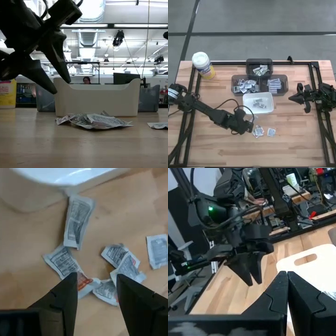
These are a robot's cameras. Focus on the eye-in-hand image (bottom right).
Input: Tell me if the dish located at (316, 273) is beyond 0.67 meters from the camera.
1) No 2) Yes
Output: 1)
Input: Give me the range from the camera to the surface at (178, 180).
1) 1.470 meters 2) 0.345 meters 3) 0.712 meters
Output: 3)
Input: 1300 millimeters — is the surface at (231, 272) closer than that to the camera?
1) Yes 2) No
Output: 1)
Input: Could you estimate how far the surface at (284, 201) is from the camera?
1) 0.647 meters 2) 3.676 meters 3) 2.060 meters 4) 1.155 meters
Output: 1)
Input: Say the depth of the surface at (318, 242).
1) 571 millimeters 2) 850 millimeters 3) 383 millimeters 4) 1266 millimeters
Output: 1)
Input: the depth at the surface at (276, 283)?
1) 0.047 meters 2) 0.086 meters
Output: 2)
